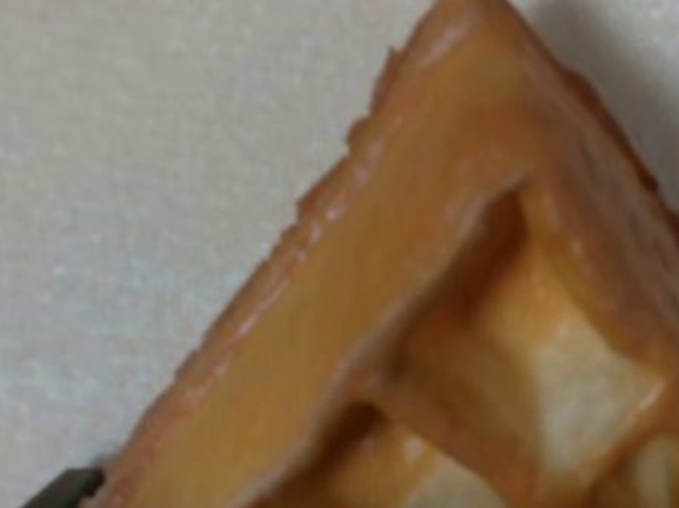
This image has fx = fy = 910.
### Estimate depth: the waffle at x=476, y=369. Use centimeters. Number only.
7.8

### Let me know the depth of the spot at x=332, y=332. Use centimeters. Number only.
7.7

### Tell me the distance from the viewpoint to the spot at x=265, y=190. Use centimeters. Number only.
11.2

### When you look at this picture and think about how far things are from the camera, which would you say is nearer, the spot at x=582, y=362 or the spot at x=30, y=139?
spot at x=582, y=362

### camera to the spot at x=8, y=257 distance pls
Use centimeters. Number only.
11.6

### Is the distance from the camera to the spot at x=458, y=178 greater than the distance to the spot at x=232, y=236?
no

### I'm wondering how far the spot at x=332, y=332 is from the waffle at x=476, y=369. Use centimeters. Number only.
1.3

